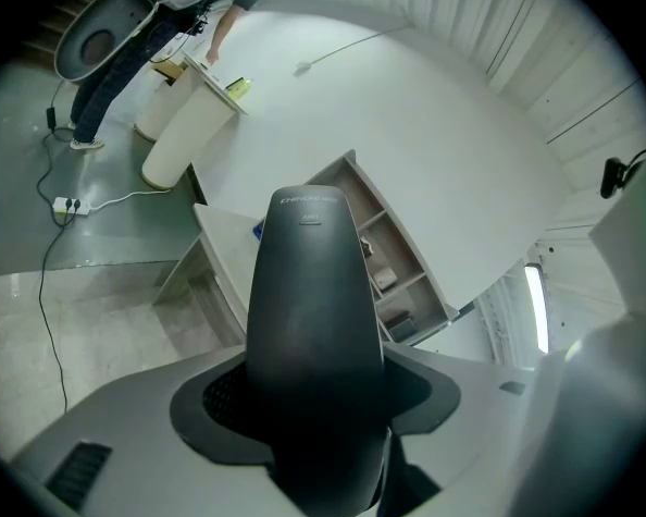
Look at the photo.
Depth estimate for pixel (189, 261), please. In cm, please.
61.5 cm.
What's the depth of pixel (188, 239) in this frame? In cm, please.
87.7 cm.
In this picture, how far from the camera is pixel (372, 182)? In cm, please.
83.5 cm.
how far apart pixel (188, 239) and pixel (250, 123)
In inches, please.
38.7 in.
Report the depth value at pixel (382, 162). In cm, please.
81.7 cm.
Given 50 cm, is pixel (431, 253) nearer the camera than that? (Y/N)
N.
